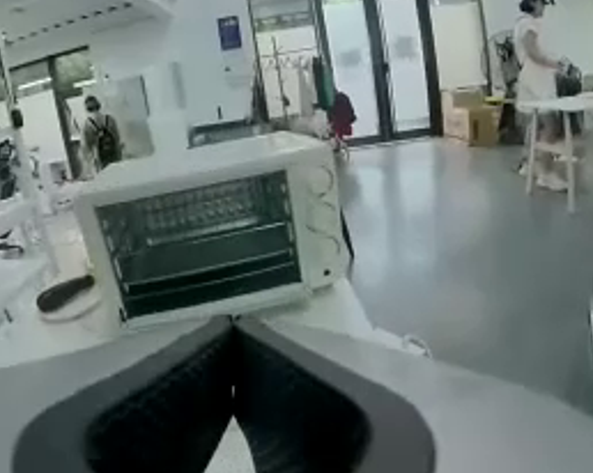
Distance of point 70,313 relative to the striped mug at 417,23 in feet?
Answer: I'd need a view that shows the striped mug, and this one doesn't.
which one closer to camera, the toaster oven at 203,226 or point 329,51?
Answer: the toaster oven at 203,226
